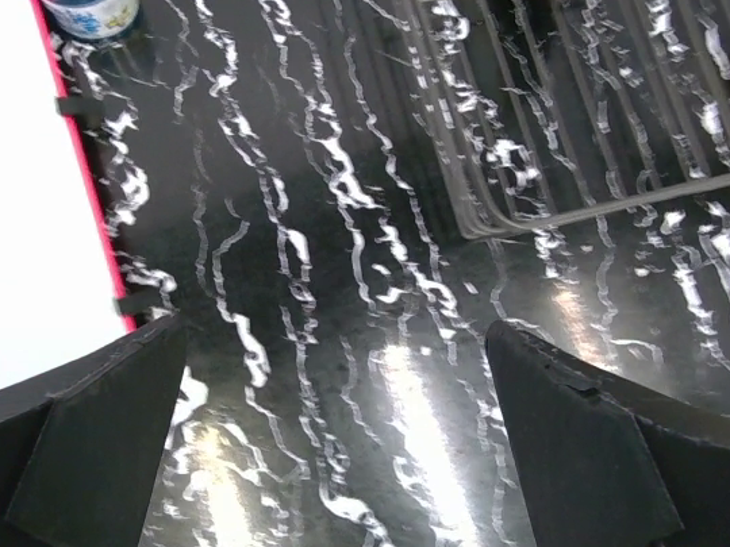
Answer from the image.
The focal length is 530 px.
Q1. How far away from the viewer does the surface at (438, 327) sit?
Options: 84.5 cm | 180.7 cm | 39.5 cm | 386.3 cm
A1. 39.5 cm

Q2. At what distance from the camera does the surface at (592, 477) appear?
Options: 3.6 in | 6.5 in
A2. 3.6 in

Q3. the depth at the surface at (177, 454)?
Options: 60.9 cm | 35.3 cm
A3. 35.3 cm

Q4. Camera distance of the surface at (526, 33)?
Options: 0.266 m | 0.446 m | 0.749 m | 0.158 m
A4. 0.446 m

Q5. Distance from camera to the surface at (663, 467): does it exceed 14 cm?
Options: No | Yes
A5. No

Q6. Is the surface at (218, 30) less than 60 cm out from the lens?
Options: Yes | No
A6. Yes

